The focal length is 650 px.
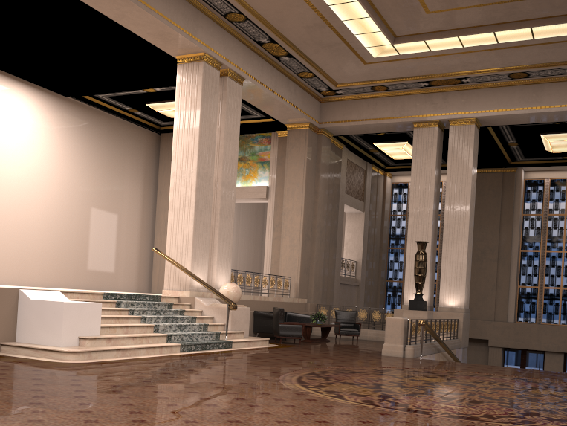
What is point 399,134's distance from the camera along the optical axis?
70.1 ft

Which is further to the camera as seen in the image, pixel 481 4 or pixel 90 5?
pixel 481 4

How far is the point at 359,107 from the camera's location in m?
20.0

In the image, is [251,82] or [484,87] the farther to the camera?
[484,87]

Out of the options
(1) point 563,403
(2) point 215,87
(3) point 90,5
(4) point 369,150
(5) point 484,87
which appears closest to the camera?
(1) point 563,403

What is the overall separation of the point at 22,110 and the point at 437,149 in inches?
446

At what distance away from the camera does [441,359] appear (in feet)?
50.6

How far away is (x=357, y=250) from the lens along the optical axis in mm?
24600

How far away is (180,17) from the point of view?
14007 millimetres

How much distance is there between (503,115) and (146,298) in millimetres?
10918

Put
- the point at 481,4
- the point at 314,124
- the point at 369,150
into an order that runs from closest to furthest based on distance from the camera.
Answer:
the point at 481,4 → the point at 314,124 → the point at 369,150

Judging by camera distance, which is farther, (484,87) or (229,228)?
(484,87)

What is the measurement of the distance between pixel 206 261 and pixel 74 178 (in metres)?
6.31

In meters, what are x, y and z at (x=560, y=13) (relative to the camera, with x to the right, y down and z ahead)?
(5.86, -4.18, 14.55)

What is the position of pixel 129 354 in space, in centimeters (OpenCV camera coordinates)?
(-241, 220, 1005)

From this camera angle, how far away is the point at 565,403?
7726mm

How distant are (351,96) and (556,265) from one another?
10.3 metres

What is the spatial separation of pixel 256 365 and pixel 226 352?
2008 millimetres

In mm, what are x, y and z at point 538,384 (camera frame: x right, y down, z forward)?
(3831, 2568, 9624)

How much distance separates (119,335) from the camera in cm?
1036

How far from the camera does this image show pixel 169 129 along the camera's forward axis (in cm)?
2223

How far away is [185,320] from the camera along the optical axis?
1298 centimetres

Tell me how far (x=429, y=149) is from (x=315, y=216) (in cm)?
391
